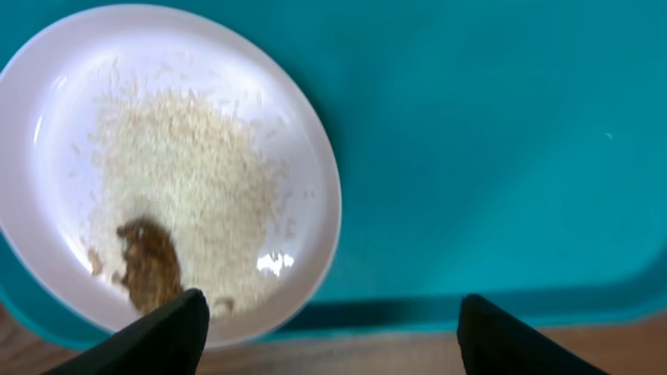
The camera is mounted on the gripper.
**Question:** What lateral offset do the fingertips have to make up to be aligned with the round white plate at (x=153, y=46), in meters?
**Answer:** 0.087 m left, roughly.

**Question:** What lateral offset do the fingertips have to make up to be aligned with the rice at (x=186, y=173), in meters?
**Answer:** 0.079 m left, roughly.

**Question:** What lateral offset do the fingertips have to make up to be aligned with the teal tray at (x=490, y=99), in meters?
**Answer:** 0.082 m right, roughly.

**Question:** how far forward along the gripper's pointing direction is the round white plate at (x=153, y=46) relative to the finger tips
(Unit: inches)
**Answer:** The round white plate at (x=153, y=46): 4.2 in.

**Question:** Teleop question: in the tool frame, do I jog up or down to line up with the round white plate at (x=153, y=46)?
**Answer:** You'd move up.

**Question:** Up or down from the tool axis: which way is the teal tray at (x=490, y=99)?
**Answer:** Move the gripper up.

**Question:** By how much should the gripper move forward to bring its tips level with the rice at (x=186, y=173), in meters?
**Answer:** About 0.095 m along the axis.

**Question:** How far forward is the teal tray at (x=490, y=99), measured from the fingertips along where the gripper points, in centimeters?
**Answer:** Still 10.9 cm.

